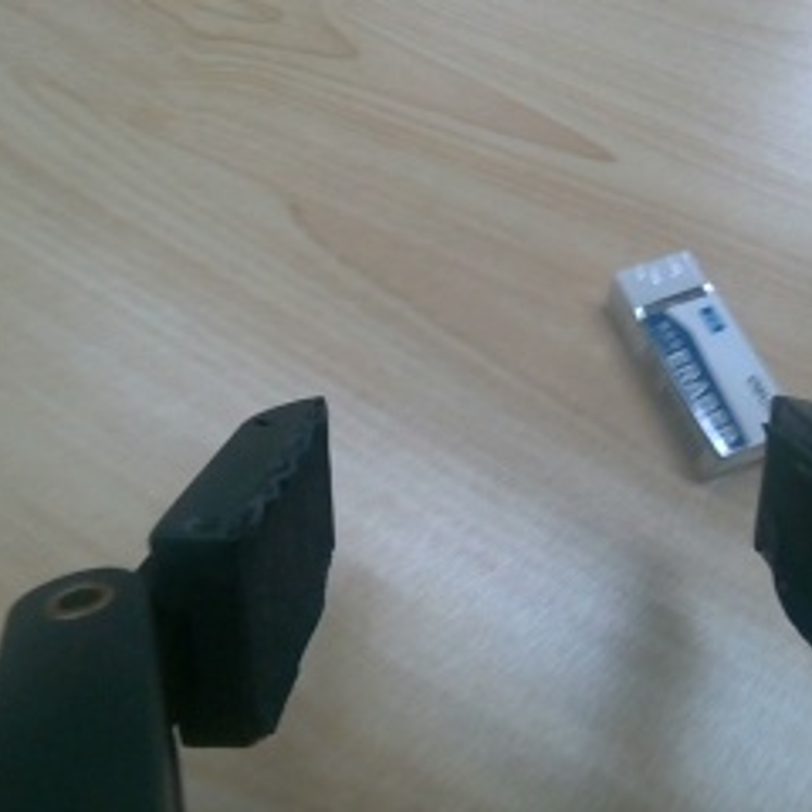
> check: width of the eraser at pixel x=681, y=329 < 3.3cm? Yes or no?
Yes.
